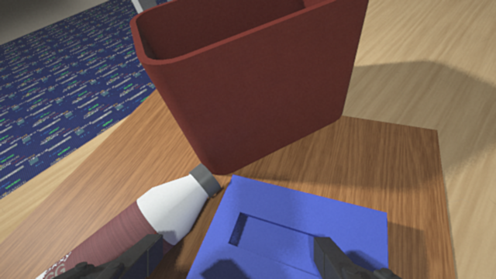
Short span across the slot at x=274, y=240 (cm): 2.4cm
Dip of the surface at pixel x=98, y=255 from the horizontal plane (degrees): 16 degrees
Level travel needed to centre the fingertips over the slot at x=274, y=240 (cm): 2.4cm
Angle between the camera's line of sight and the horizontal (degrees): 49 degrees
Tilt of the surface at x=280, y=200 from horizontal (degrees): 0 degrees
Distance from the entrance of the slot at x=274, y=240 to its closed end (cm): 0.5cm
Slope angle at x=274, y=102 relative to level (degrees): 90 degrees
